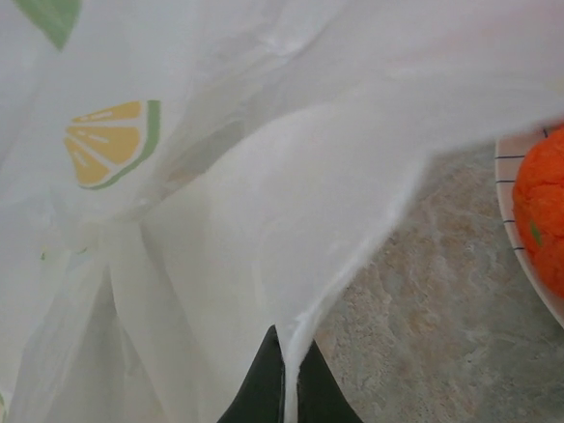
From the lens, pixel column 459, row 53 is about 9 inches away.
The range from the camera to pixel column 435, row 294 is 7 inches.
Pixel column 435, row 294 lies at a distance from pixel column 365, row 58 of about 6 inches.
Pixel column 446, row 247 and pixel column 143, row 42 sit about 11 inches from each other.
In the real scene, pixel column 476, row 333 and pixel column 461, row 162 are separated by 3 inches, point to point.
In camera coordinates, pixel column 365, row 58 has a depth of 10 inches.
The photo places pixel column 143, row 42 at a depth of 12 inches.
